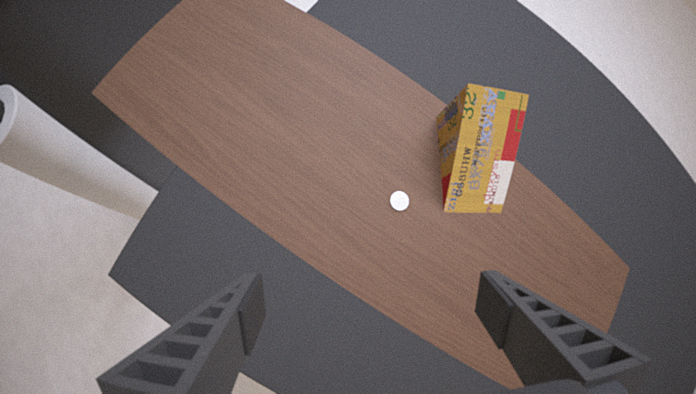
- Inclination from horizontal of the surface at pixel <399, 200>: 0°
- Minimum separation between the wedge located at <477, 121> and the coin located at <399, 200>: 38 mm
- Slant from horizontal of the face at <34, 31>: 90°
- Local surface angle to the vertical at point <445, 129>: 0°
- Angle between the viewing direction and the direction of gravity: 15°
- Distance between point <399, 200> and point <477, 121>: 108 mm
